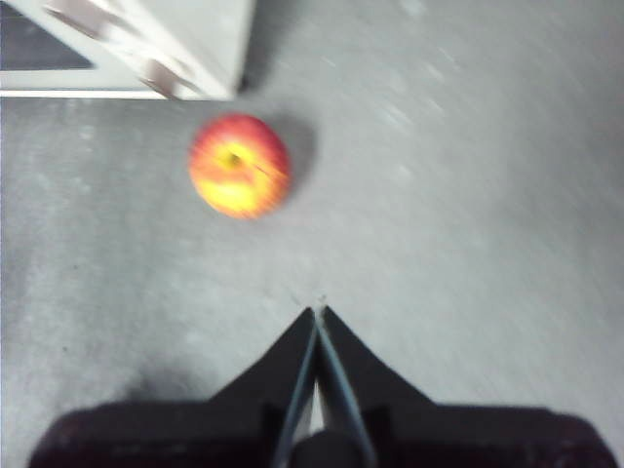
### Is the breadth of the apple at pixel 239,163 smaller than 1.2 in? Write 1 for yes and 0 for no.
0

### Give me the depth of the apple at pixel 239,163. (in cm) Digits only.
31.2

